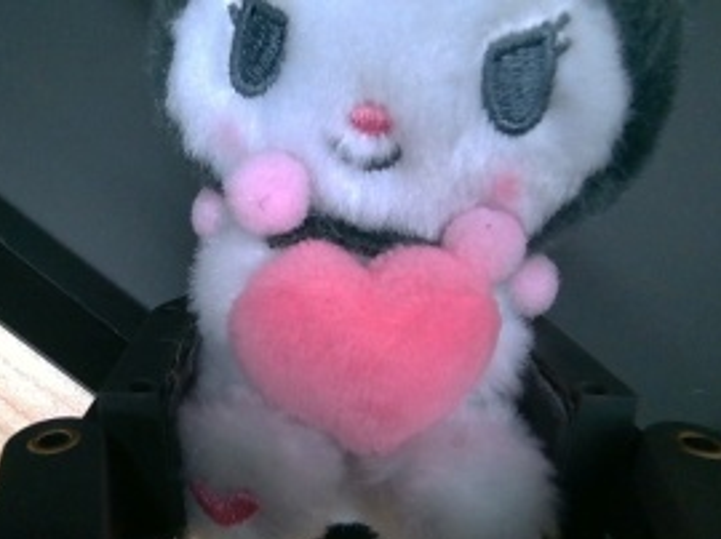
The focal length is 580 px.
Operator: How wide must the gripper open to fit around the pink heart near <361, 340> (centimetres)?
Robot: 2.6
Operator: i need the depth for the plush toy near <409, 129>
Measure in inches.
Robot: 2.4
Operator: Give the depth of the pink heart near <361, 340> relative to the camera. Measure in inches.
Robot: 2.3
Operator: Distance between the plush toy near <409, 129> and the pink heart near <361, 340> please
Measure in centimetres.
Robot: 2.2
